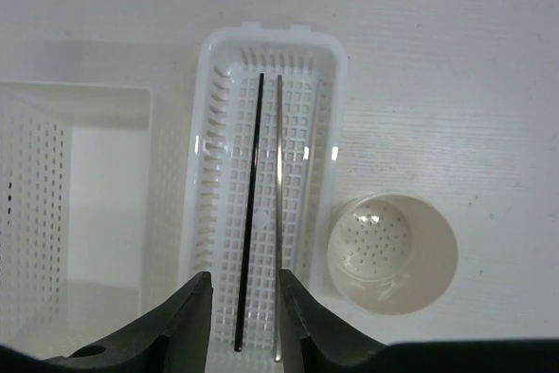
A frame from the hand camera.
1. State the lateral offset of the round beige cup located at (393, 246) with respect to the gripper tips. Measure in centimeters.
Right: 11.4cm
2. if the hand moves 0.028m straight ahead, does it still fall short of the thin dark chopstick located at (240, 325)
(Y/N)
Y
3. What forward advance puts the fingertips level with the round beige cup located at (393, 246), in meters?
Approximately 0.100m
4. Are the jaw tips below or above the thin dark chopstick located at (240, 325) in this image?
Above
